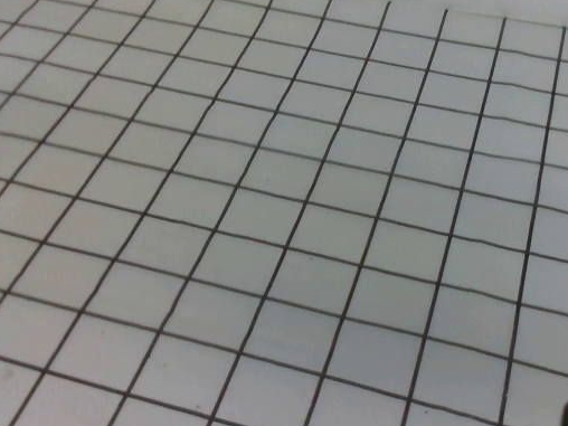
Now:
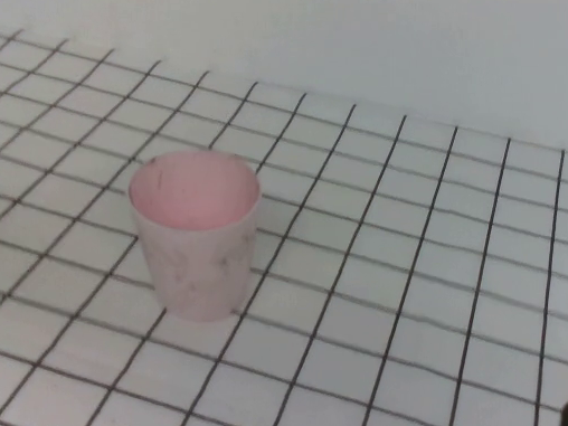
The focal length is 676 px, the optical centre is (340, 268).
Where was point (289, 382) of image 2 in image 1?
[339, 317]
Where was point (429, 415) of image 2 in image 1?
[487, 341]
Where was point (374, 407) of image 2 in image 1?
[429, 337]
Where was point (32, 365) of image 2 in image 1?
[77, 312]
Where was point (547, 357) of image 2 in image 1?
out of view
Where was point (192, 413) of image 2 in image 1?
[243, 352]
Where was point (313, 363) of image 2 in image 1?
[362, 294]
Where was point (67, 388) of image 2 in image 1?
[115, 334]
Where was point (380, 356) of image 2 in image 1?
[432, 282]
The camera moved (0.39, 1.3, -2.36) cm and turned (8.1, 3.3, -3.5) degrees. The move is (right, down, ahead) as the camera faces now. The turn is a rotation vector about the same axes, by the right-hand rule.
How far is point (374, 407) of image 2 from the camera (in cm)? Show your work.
Same point in image 1: (429, 337)
Lens distortion: small
Without the rotation = (429, 337) rotated by (-8.1, -3.3, 3.5) degrees = (384, 439)
Disparity in y = 439 - 407 = 32 px
Pixels from centre = 439 - 268 = 171 px
Depth = (focal length · move down - pixels from centre · move ahead) / disparity = (676 · 1.3 - 171 · (-2.36)) / 32 = (878.8 - (-403.56)) / 32 = 1282.36 / 32 = 40.1 cm
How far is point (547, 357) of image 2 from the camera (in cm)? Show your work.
Same point in image 1: out of view, so can't triangulate
Estimated depth ≈ 44.1 cm
